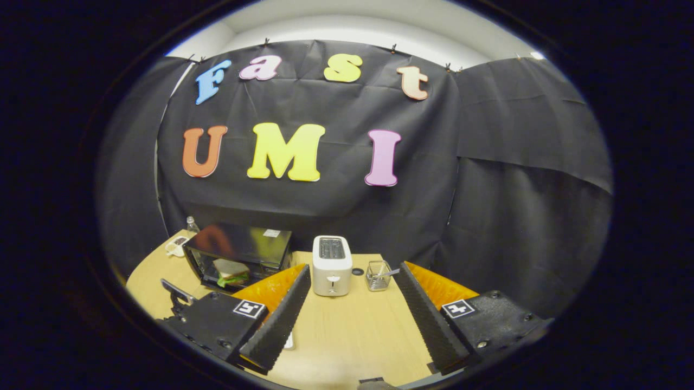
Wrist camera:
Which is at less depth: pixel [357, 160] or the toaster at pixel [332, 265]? the toaster at pixel [332, 265]
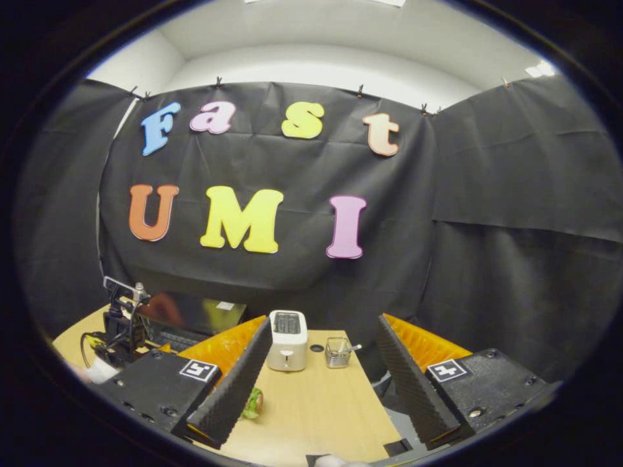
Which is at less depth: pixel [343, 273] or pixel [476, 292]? pixel [476, 292]
